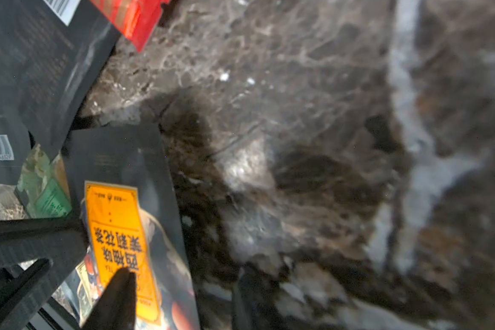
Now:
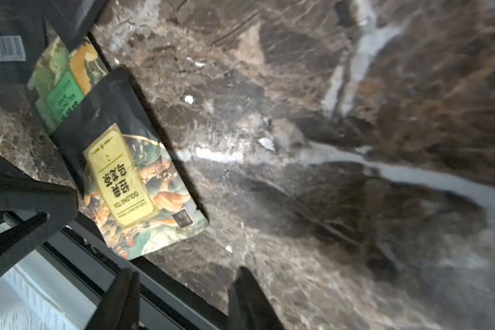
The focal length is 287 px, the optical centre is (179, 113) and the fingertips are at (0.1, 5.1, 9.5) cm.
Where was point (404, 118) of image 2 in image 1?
out of view
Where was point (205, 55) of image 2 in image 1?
[200, 171]
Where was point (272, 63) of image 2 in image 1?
[286, 189]
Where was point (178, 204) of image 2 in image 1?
out of view
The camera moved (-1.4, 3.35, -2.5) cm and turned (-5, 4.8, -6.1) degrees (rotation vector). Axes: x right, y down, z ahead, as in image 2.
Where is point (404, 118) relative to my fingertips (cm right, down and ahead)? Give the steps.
Match in image 1: out of view, so can't triangulate
Depth ≈ 9.1 cm
Right of the camera = (x - centre x) · depth / focal length = (404 - 179) · 9.1 / 287 = 7.1 cm
Down from the camera = (y - centre y) · depth / focal length = (118 - 113) · 9.1 / 287 = 0.2 cm
Offset = (right, down, depth) - fingertips = (7.1, 0.2, 9.1) - (0.1, 5.1, 9.5) = (7.0, -4.9, -0.4) cm
Would closing now pinch that exact spot? no
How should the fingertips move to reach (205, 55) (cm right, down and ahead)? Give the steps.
Match in image 1: (200, 171)
Lens distortion: small, but non-square pixels can throw off triangulation
Depth ≈ 12.5 cm
Right of the camera ≈ 1.1 cm
Down from the camera ≈ -2.3 cm
Offset = (right, down, depth) - fingertips = (1.1, -2.3, 12.5) - (0.1, 5.1, 9.5) = (1.0, -7.4, 3.0) cm
Would closing now pinch that exact spot? no
